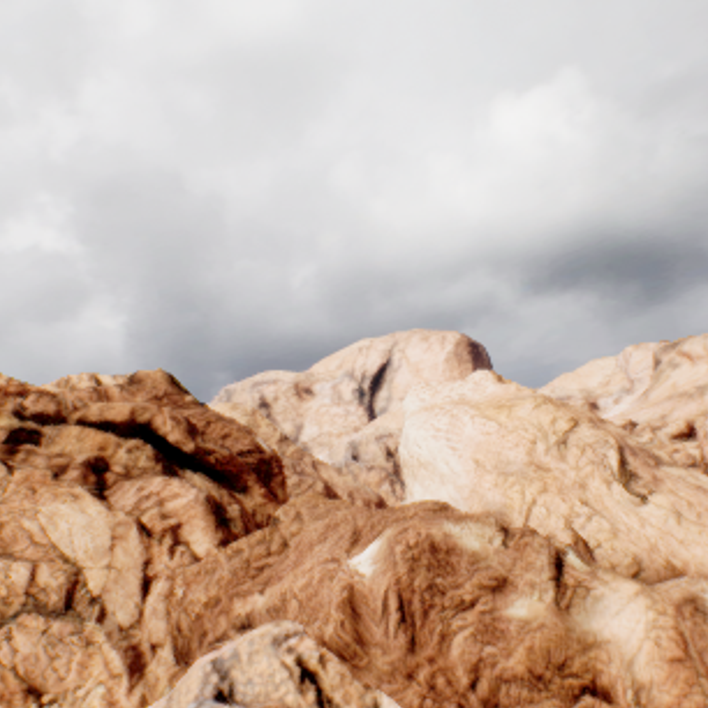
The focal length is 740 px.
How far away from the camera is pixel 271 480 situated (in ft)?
177

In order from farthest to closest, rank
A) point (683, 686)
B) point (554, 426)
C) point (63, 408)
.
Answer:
point (63, 408) → point (554, 426) → point (683, 686)

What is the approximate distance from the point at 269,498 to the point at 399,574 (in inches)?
861

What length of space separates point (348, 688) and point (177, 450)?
23.2 m

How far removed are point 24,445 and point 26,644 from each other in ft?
43.0

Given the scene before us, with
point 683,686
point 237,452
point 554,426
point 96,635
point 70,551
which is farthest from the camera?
point 237,452

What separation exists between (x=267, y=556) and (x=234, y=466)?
13.3 meters

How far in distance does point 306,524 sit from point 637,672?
16778 millimetres

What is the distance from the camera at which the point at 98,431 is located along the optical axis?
44999 mm

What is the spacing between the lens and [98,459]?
43098mm

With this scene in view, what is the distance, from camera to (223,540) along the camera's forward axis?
136 ft

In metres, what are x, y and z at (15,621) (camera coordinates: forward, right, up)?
(32.78, -14.22, -11.37)

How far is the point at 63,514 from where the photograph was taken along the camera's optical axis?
3735 cm

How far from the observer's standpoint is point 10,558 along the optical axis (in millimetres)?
34814

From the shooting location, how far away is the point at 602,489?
36.6m

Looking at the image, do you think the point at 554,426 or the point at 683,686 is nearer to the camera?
the point at 683,686

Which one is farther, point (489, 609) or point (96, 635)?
point (96, 635)

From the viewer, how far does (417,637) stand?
2855 cm

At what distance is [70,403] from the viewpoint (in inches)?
1789

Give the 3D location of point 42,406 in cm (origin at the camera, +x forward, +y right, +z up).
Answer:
(4431, -1779, -306)

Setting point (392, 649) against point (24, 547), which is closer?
point (392, 649)

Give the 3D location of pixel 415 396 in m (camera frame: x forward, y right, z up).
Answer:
(49.98, 4.30, -2.98)

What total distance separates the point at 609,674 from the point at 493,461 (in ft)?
44.2
